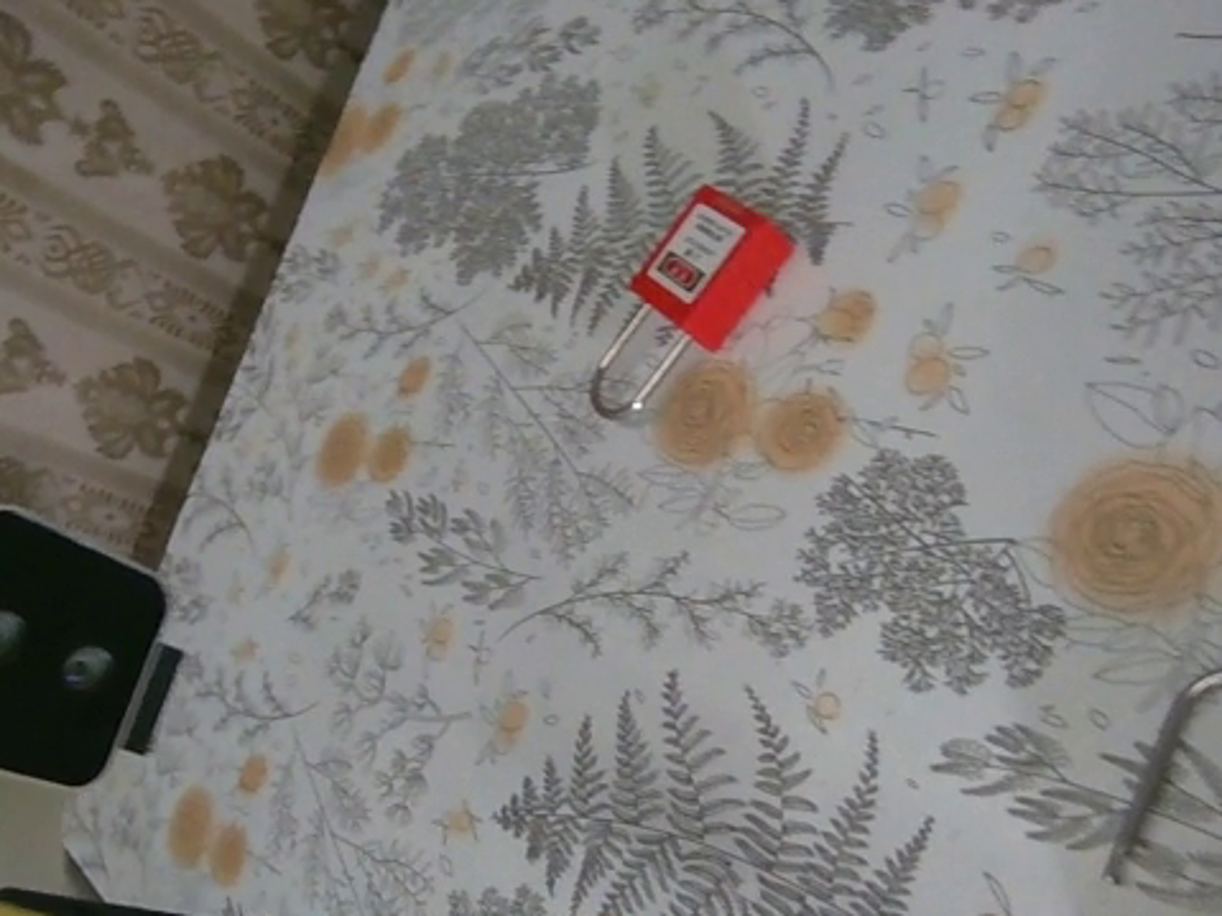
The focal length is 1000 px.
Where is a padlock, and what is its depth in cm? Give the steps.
Position in the image: (723, 251)
Opposite edges: (602, 415), (753, 210)
Apparent span = sqrt((753 - 602)^2 + (415 - 210)^2) = 255 px
Physical span ≈ 9.0 cm
Distance from the camera = focal length * physical span / apparent span = 1000 * 9.0 / 255 = 35.3 cm
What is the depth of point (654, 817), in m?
0.317
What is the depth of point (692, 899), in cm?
30.0
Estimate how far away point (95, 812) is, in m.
0.566
